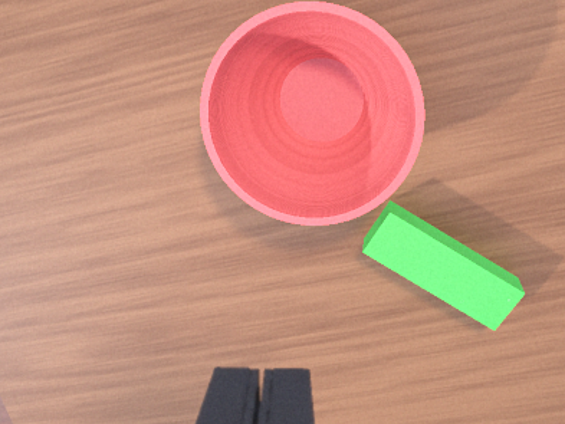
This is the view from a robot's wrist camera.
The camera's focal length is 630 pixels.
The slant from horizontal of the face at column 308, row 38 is 58 deg.
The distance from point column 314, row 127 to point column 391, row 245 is 6 centimeters.
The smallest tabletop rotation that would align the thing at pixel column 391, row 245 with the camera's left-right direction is 30 deg.
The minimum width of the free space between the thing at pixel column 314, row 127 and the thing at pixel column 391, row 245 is 2 centimeters.
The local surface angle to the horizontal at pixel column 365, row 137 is 55 deg.
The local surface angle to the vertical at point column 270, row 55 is 31 deg.
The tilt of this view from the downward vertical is 22 deg.
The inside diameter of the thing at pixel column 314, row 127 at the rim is 7 centimeters.
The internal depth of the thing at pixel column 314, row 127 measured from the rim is 4 centimeters.
